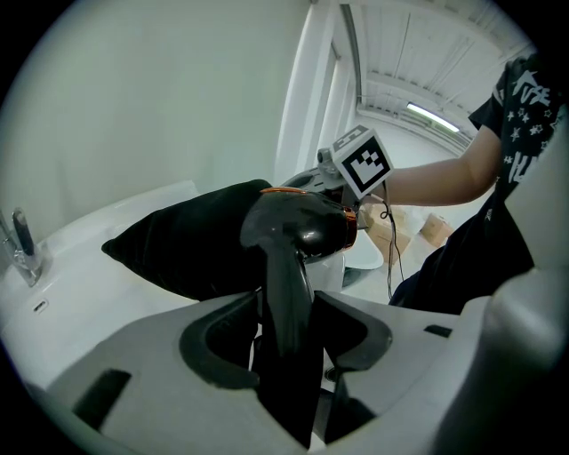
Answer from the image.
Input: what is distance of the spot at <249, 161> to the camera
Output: 77.5 centimetres
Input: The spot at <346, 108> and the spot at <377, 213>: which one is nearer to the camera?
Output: The spot at <377, 213>
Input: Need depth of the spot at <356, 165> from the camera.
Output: 14.2 centimetres
